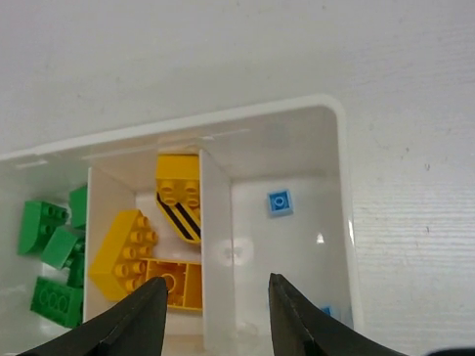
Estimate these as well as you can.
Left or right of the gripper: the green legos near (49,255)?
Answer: left
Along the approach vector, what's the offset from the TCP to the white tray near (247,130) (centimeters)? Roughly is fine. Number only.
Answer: 11
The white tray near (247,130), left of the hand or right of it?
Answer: right
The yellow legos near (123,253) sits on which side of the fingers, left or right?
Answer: left
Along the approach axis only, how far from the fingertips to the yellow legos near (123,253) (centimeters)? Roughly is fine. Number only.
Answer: 8
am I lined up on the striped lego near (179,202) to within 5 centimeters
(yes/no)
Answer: No.
